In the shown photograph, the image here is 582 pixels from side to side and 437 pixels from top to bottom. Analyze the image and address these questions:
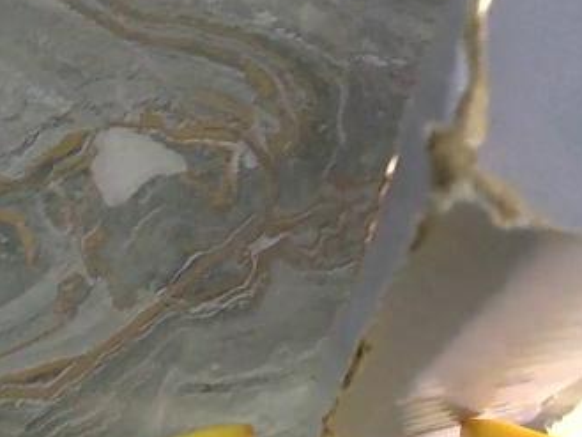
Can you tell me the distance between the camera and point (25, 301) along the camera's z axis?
5.98 inches

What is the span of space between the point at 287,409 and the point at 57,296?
57 millimetres

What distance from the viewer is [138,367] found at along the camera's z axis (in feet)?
0.510

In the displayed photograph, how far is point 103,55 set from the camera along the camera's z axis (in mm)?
173

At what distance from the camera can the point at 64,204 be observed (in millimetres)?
160

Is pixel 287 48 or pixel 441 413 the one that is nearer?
pixel 441 413

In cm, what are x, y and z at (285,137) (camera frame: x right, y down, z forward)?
(-0.1, -2.1, 18.4)

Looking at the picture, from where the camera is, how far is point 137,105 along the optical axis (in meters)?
0.172

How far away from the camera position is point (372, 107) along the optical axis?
196 millimetres

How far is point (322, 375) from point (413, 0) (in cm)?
11.8

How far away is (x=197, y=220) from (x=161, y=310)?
0.91 inches

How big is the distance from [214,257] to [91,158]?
0.037 metres

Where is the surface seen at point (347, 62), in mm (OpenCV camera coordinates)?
(16, -45, 197)

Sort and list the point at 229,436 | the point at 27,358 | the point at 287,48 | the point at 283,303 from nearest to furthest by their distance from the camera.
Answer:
1. the point at 229,436
2. the point at 27,358
3. the point at 283,303
4. the point at 287,48

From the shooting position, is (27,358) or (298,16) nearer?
(27,358)

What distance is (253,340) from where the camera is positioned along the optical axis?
166 millimetres

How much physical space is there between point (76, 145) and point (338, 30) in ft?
0.267

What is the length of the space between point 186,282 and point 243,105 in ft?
0.162

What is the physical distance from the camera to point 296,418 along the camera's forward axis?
0.163m

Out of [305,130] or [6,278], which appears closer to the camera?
[6,278]

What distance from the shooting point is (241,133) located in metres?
0.180

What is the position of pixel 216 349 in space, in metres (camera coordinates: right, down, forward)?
(-0.017, 0.030, 0.162)

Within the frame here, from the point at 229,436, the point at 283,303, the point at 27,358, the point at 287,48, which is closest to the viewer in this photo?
the point at 229,436
